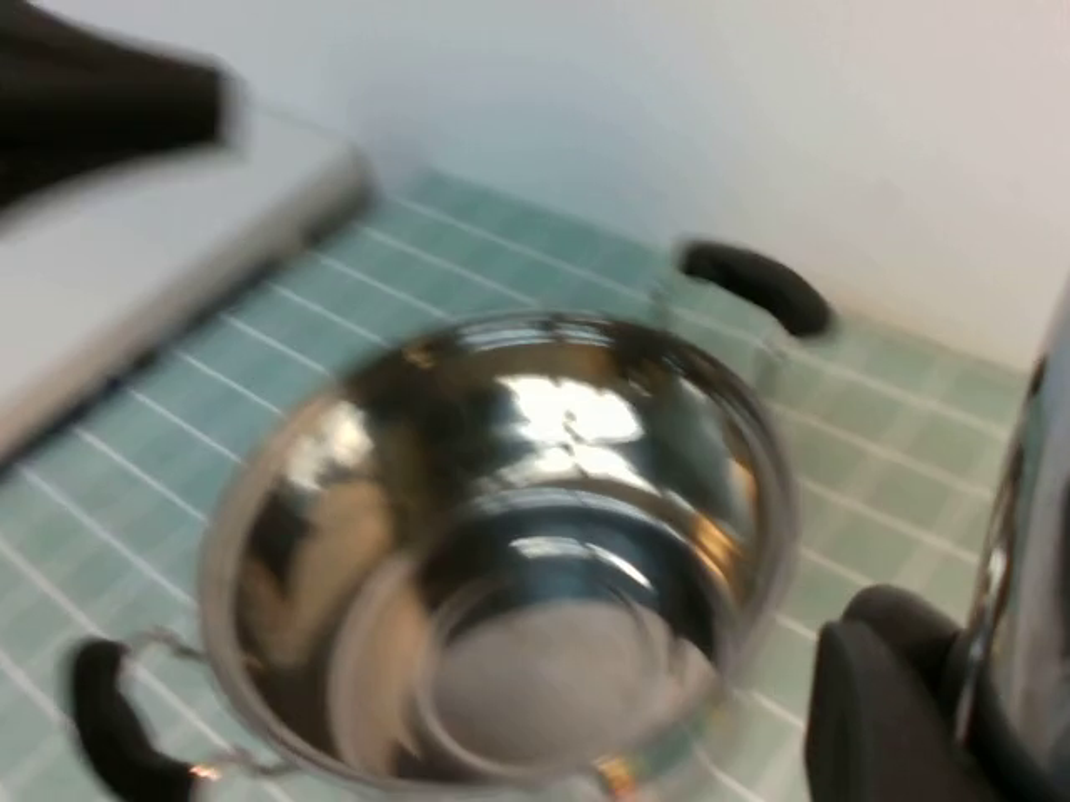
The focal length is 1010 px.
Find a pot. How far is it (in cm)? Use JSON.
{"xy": [495, 568], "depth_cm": 51.9}
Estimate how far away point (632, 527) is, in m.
0.513
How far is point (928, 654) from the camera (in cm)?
10.5
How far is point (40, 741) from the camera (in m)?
0.500
